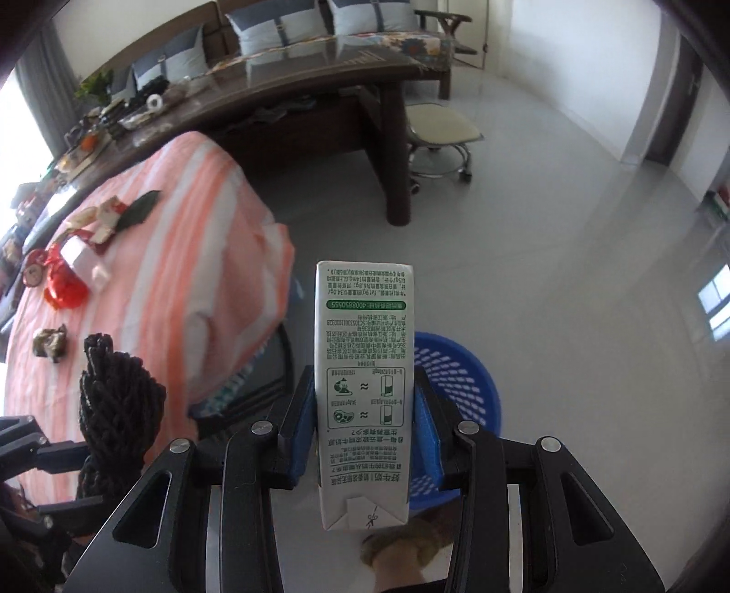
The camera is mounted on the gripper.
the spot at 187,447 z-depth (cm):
6
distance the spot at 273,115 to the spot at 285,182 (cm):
29
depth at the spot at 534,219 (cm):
82
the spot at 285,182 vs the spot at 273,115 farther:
spot at 285,182
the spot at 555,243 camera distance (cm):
77
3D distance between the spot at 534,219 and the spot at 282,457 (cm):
103
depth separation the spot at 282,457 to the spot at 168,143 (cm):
32
